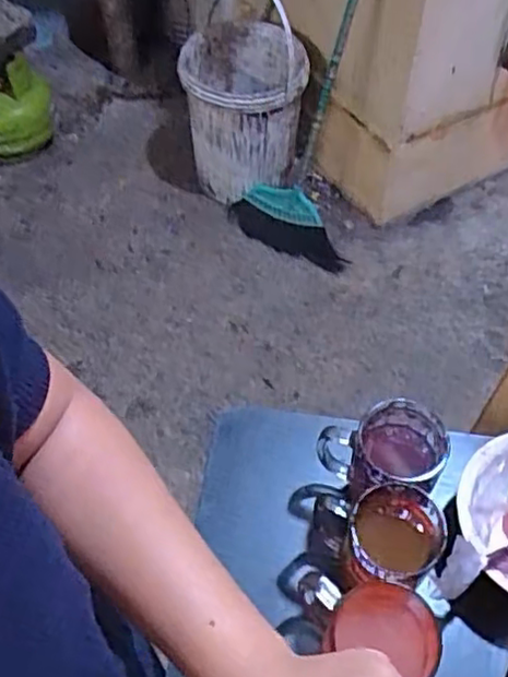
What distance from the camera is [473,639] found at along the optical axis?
2.012 ft

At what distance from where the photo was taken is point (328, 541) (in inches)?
24.71

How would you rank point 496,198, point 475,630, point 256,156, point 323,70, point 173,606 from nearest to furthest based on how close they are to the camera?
point 173,606 < point 475,630 < point 323,70 < point 256,156 < point 496,198

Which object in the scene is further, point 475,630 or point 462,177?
point 462,177

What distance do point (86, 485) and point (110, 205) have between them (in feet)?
4.870

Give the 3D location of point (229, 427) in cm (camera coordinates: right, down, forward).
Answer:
(-2.4, 9.1, 74.4)

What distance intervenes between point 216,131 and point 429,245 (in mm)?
575

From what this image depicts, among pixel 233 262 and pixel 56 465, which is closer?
pixel 56 465

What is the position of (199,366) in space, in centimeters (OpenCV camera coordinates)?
(-11.6, 5.9, 154.9)

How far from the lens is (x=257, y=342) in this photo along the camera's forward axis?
1577mm

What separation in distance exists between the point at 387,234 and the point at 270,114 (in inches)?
17.71

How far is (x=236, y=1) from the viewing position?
5.503ft

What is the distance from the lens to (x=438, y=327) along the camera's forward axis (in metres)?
1.595

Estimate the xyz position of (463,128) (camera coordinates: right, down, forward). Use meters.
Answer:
(0.495, -0.497, 1.654)

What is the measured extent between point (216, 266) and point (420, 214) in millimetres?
544

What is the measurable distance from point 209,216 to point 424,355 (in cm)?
61.7

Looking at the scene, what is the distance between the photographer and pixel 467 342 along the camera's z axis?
157.1cm

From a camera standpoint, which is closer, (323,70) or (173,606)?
(173,606)

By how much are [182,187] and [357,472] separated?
1289 mm

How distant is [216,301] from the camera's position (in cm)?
163.3

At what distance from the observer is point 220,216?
1749 mm

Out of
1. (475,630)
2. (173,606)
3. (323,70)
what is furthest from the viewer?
(323,70)

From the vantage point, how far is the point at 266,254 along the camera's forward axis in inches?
67.26
